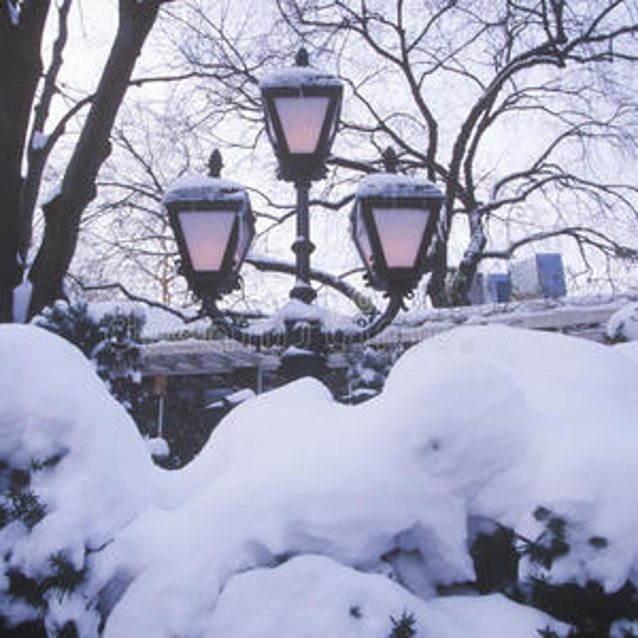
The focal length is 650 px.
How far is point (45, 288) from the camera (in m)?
4.434
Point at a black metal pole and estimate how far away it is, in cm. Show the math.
Position in the image: (303, 290)
Endpoints: (300, 179), (305, 375)
Size in the image = sqrt((305 - 300)**2 + (375 - 179)**2) = 196 px
Real size ~ 101.8 cm
Depth = focal length * real size / size in the image = 650 * 101.8 / 196 = 337.6 cm
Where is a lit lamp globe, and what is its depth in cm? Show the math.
Position in the image: (209, 230)
Endpoints: (211, 162), (217, 296)
Size in the image = sqrt((217 - 211)**2 + (296 - 162)**2) = 134 px
Real size ~ 70.5 cm
Depth = focal length * real size / size in the image = 650 * 70.5 / 134 = 342.0 cm
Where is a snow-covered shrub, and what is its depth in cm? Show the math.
Position in the image: (103, 343)
Endpoints: (56, 303), (141, 381)
Size in the image = sqrt((141 - 56)**2 + (381 - 303)**2) = 115 px
Real size ~ 66.2 cm
Depth = focal length * real size / size in the image = 650 * 66.2 / 115 = 374.2 cm
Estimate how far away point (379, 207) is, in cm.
338.1
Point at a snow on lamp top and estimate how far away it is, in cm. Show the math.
Position in the image: (205, 190)
Endpoints: (166, 190), (245, 190)
Size in the image = 245 - 166 = 79 px
Real size ~ 41.2 cm
Depth = focal length * real size / size in the image = 650 * 41.2 / 79 = 339.0 cm
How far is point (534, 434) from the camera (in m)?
1.795
